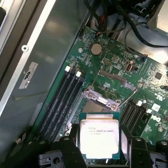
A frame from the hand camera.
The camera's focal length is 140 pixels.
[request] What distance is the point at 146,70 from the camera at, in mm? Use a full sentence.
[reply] From the viewpoint of this photo, the point at 146,70 is 245 mm away.
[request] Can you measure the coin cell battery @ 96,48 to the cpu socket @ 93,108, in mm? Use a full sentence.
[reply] The real-world distance between the coin cell battery @ 96,48 and the cpu socket @ 93,108 is approximately 106 mm.
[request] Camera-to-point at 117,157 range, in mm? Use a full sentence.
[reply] The point at 117,157 has a depth from the camera of 130 mm.
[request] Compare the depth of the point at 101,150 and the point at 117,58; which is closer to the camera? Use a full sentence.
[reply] Comparing how far the point at 101,150 and the point at 117,58 are from the camera, the nearer is the point at 101,150.
